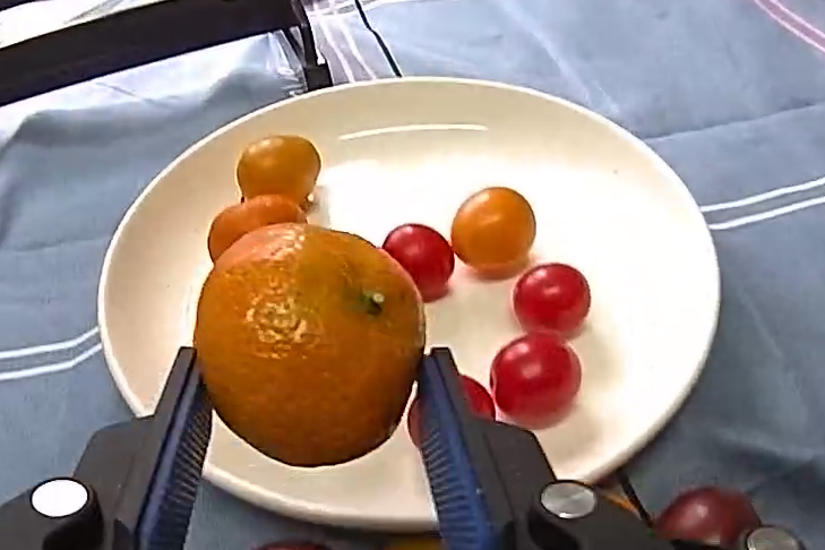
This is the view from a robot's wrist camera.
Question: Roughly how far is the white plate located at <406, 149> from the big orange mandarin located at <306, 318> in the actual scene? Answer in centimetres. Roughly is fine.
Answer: 27 centimetres

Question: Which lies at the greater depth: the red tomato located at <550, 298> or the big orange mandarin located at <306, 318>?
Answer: The red tomato

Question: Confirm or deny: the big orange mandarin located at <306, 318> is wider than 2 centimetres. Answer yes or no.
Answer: Yes

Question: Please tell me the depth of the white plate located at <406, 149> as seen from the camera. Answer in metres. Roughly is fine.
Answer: 0.37 metres

